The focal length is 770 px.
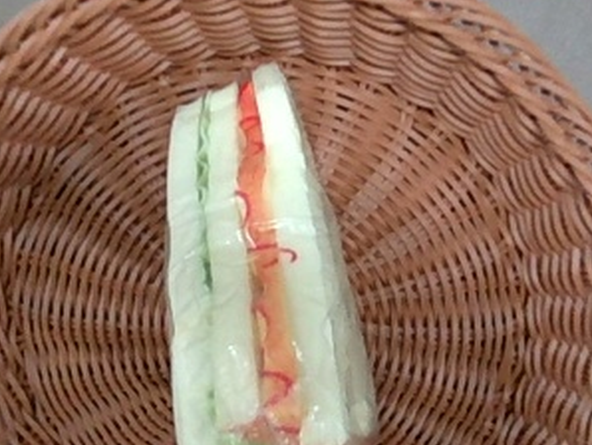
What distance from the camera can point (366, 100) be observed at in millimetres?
306

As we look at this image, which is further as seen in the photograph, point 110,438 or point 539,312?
point 110,438

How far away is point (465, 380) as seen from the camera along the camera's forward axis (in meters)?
0.32

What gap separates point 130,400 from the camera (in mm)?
330

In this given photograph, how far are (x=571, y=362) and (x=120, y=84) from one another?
0.21m

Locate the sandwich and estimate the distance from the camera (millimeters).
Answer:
(253, 295), 229 millimeters

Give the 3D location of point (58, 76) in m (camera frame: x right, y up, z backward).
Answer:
(-0.088, 0.054, -0.285)

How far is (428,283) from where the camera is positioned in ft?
1.03

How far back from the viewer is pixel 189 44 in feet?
0.97

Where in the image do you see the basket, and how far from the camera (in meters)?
(485, 144), 0.298 meters

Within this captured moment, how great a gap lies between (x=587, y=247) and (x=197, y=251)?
14.2 centimetres

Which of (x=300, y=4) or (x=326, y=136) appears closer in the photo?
(x=300, y=4)

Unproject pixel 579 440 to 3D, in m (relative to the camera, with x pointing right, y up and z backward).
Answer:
(0.107, -0.082, -0.290)

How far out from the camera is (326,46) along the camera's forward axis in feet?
0.97

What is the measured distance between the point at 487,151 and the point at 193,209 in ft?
0.39

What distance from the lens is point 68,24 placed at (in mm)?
264

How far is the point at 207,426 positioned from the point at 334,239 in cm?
7.9

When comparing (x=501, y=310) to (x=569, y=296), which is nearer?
(x=569, y=296)

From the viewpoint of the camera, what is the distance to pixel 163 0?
271 millimetres
